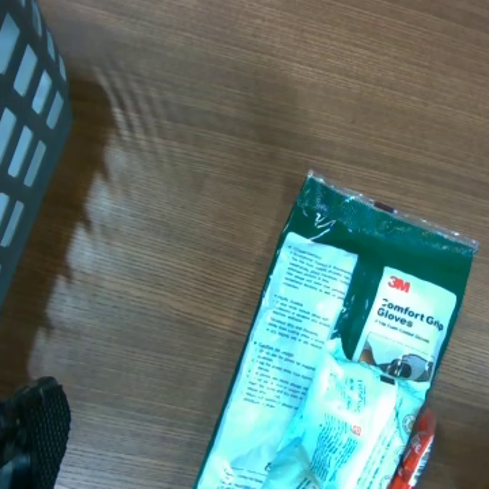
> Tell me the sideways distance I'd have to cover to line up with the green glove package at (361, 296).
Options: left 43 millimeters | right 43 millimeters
right 43 millimeters
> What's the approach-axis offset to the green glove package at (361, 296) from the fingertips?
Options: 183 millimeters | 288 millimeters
183 millimeters
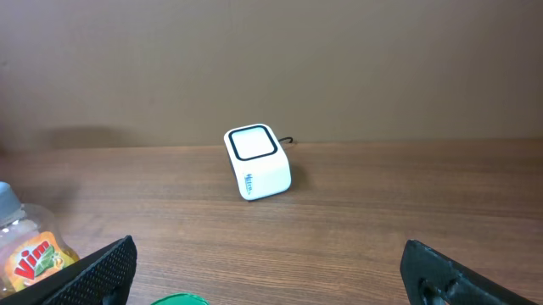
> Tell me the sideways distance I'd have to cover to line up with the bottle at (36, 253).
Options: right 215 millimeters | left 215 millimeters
left 215 millimeters
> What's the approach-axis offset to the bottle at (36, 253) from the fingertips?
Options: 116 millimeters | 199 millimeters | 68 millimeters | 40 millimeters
116 millimeters
